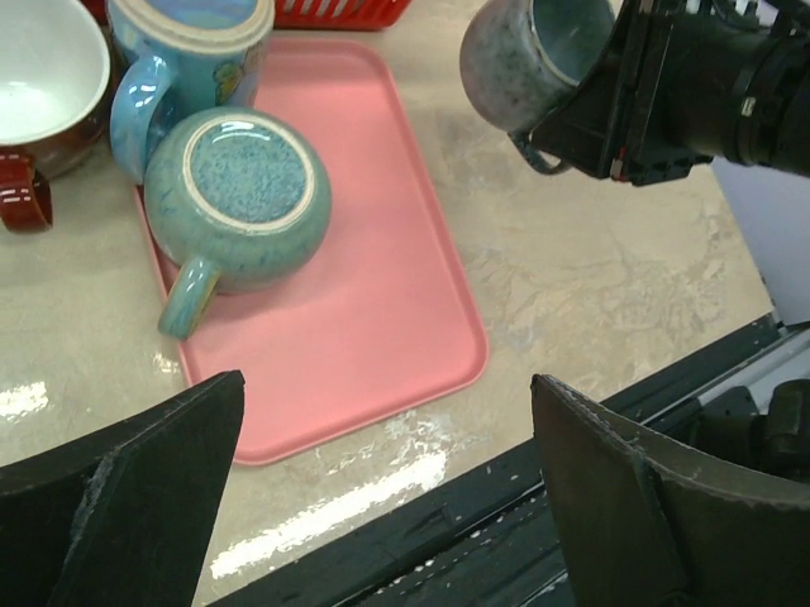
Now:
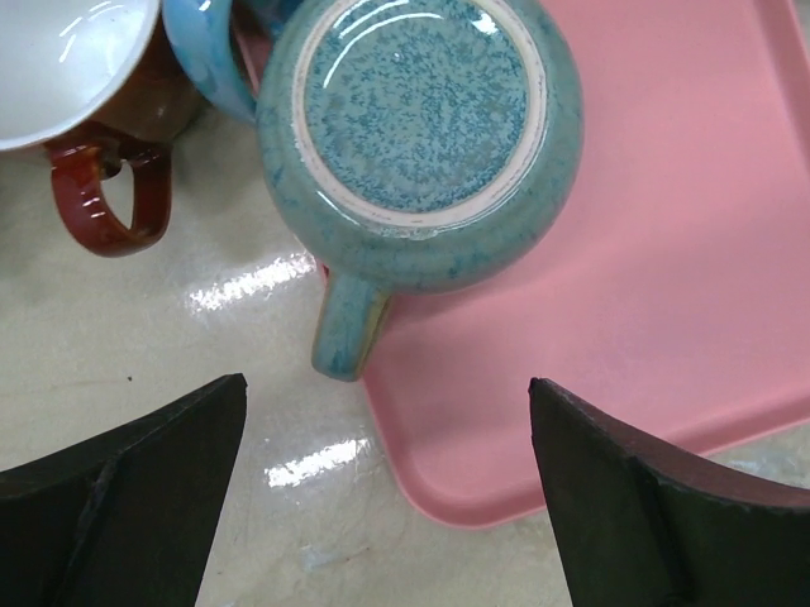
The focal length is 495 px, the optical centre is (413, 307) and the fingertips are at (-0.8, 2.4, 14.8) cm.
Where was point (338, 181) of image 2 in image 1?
[205, 200]
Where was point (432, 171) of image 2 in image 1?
[256, 205]
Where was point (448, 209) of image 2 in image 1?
[263, 224]
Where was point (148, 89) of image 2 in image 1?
[62, 141]
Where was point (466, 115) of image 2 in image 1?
[275, 184]
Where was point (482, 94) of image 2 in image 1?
[283, 176]
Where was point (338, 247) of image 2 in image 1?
[198, 237]
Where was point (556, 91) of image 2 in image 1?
[318, 181]
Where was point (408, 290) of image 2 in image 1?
[234, 271]
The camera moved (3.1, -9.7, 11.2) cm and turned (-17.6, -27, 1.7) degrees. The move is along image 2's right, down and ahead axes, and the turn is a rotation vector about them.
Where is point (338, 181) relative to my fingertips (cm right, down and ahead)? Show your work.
In image 1: (205, 200)
Lens distortion: small
Without the rotation = (205, 200) rotated by (17.6, 27, -1.7) degrees = (437, 42)
Disparity in y = 42 - 181 = -139 px
Pixels from centre = 42 - 307 = -265 px
Depth = (focal length · move down - pixels from centre · move ahead) / disparity = (495 · (-9.7) - (-265) · 11.2) / (-139) = (-4801.5 - (-2968)) / (-139) = -1833.5 / (-139) = 13.2 cm
Right of the camera = (x - centre x) · depth / focal length = (338 - 413) · 13.2 / 495 = -2.0 cm
Down from the camera = (y - centre y) · depth / focal length = (181 - 307) · 13.2 / 495 = -3.4 cm
Offset = (right, down, depth) - fingertips = (-2.0, -3.4, 13.2) - (-0.8, 2.4, 14.8) = (-1.2, -5.8, -1.6) cm
Between the fingers? no
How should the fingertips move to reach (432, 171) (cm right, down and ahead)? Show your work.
In image 1: (256, 205)
Lens distortion: small
Without the rotation = (256, 205) rotated by (17.6, 27, -1.7) degrees = (487, 37)
Disparity in y = 37 - 171 = -134 px
Pixels from centre = 37 - 307 = -270 px
Depth = (focal length · move down - pixels from centre · move ahead) / disparity = (495 · (-9.7) - (-270) · 11.2) / (-134) = (-4801.5 - (-3024)) / (-134) = -1777.5 / (-134) = 13.3 cm
Right of the camera = (x - centre x) · depth / focal length = (432 - 413) · 13.3 / 495 = 0.5 cm
Down from the camera = (y - centre y) · depth / focal length = (171 - 307) · 13.3 / 495 = -3.7 cm
Offset = (right, down, depth) - fingertips = (0.5, -3.7, 13.3) - (-0.8, 2.4, 14.8) = (1.3, -6.1, -1.5) cm
Between the fingers? no
